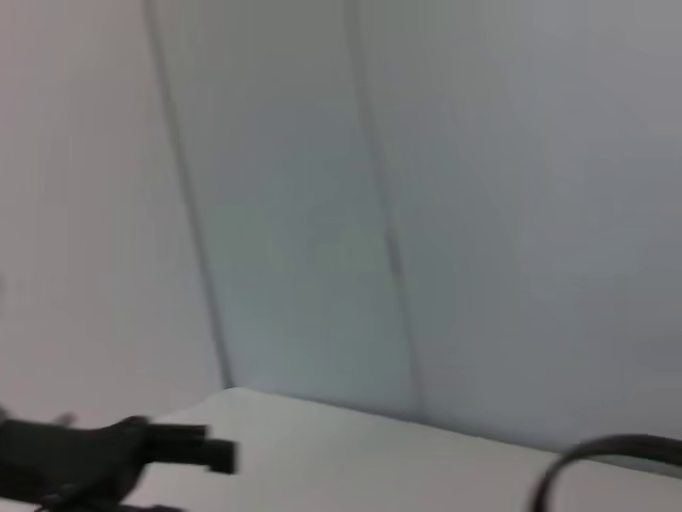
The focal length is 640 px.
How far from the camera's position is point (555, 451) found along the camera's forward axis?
569 millimetres

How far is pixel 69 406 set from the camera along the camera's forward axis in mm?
811

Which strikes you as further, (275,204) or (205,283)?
(205,283)

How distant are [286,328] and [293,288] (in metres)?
0.061

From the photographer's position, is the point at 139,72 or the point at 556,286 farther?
the point at 139,72

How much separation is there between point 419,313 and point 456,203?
127 millimetres

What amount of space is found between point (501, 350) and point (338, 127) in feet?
0.915

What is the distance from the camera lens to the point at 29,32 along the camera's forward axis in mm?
786

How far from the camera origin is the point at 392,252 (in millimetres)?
656

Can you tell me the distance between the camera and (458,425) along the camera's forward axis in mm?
647

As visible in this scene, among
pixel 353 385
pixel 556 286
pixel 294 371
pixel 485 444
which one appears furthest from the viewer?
pixel 294 371

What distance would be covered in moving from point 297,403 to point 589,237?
453 millimetres

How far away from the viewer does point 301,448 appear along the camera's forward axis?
676 millimetres

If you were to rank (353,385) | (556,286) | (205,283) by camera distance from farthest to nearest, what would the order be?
(205,283)
(353,385)
(556,286)

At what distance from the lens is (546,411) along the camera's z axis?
567 mm

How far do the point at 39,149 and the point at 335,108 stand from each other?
38.3 centimetres

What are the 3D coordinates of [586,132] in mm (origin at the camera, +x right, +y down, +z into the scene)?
(177, -92, 482)

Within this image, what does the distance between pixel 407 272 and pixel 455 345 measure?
8.6 cm

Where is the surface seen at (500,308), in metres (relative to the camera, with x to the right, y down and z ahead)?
(0.136, 0.046, 0.576)

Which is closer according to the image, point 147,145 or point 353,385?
point 353,385

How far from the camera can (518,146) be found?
0.525 meters

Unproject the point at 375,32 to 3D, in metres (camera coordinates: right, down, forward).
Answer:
(0.026, -0.211, 0.608)

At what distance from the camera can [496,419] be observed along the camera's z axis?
61.1 cm
